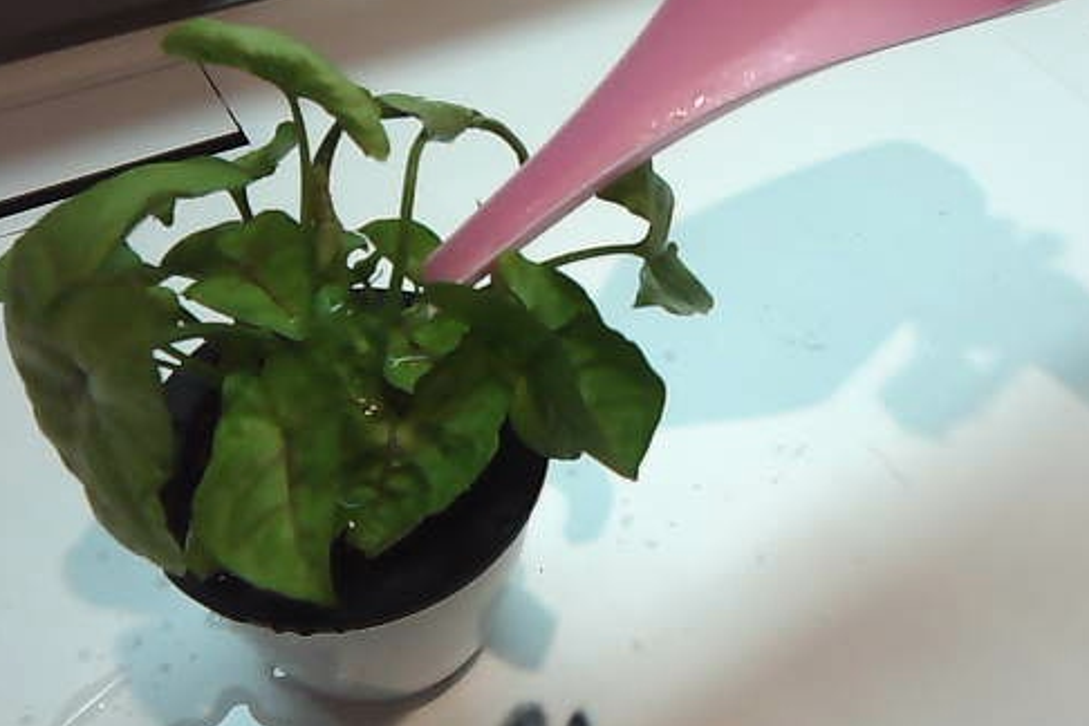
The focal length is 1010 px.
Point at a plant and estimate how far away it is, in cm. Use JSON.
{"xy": [368, 379], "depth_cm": 26.3}
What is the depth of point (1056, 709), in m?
0.442
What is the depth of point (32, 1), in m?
0.615
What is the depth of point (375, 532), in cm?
25.2
